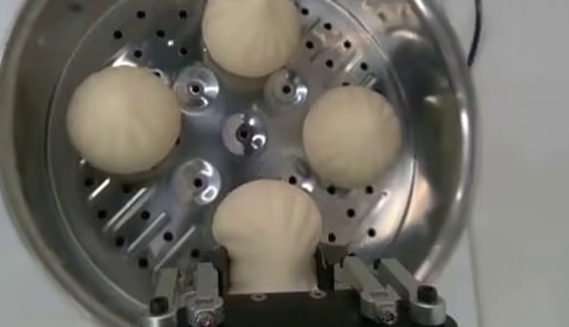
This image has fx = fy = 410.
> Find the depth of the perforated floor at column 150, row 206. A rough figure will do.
From the viewpoint of this photo, the perforated floor at column 150, row 206 is 28 centimeters away.
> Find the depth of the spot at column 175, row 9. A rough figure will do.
From the viewpoint of this photo, the spot at column 175, row 9 is 31 centimeters away.
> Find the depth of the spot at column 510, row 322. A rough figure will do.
From the viewpoint of this photo, the spot at column 510, row 322 is 47 centimeters away.
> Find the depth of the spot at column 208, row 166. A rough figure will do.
From the viewpoint of this photo, the spot at column 208, row 166 is 30 centimeters away.
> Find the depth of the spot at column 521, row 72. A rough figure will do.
From the viewpoint of this photo, the spot at column 521, row 72 is 53 centimeters away.
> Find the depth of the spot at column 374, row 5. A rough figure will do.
From the viewpoint of this photo, the spot at column 374, row 5 is 31 centimeters away.
